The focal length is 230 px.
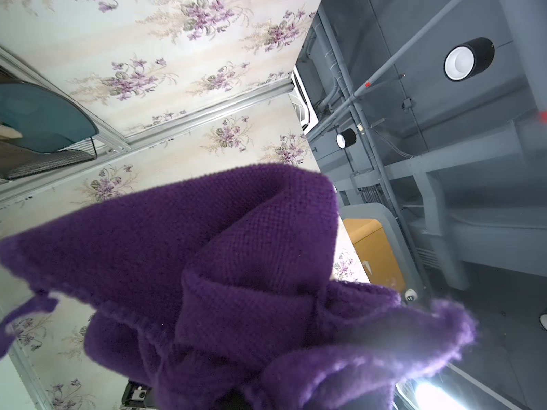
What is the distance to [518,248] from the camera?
5.374 feet

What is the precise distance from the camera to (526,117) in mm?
1357

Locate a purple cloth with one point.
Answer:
(208,266)

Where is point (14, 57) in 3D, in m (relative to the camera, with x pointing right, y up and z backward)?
(-0.372, 0.200, -0.347)

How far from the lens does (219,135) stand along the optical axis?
30.22 inches

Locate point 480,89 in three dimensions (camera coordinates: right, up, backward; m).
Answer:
(1.827, 0.958, -1.932)

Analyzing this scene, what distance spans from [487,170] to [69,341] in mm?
2905

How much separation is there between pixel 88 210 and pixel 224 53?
0.57m

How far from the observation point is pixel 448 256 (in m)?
2.17

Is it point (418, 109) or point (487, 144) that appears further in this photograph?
point (418, 109)

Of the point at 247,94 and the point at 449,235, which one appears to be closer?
the point at 247,94

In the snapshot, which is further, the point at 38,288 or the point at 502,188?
the point at 502,188

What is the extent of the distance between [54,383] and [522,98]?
300.8 centimetres

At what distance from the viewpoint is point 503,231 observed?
1.70 metres

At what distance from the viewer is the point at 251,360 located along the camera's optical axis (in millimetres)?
63

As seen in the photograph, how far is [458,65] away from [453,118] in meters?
1.29

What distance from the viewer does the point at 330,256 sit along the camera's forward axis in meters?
0.07

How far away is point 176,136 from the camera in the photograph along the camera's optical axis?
29.03 inches
